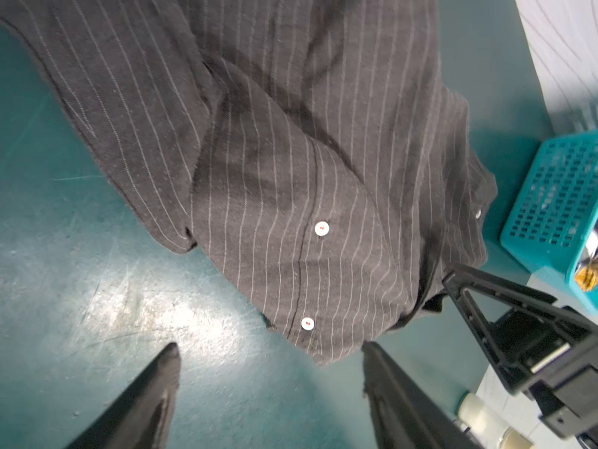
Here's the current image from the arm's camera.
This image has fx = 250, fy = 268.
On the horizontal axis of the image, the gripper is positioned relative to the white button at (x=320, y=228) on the left.
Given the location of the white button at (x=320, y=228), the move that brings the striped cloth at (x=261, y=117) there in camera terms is 4 centimeters to the right, 7 centimeters down and 2 centimeters forward.
